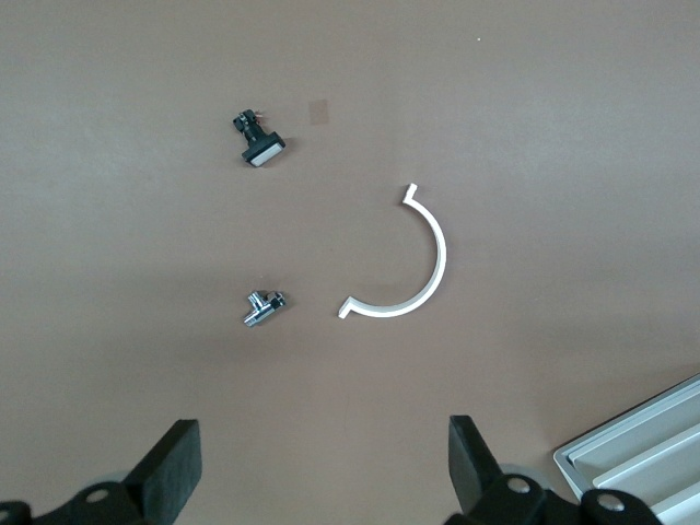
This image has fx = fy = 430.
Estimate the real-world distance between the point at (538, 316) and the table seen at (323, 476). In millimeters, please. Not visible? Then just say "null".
About 377 mm
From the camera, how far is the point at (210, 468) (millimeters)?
About 607 mm
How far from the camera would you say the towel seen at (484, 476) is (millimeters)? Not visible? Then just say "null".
null
